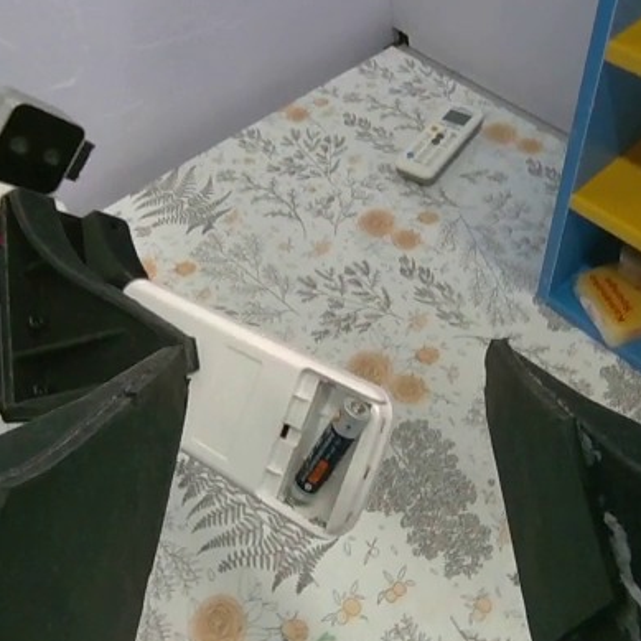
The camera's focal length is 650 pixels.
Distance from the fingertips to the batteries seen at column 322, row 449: 0.08 meters.
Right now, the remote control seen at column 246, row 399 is 0.10 meters from the gripper tips.
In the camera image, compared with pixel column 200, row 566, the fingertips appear higher.
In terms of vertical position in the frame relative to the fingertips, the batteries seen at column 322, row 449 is further down.
